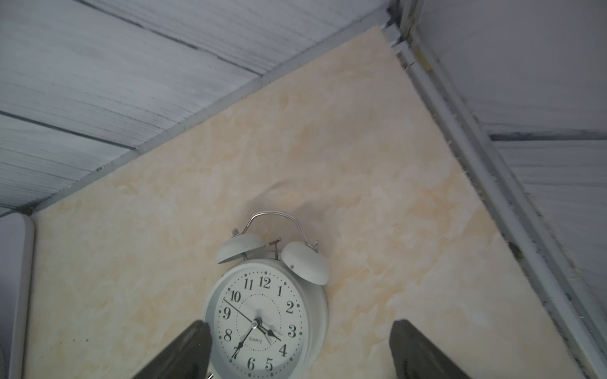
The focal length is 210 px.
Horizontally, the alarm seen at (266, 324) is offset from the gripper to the left.
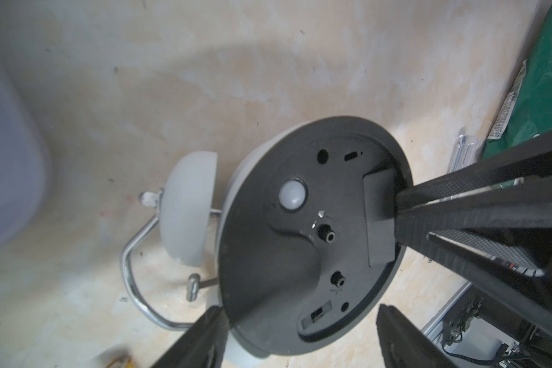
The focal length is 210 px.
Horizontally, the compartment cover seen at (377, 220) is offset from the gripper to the right.
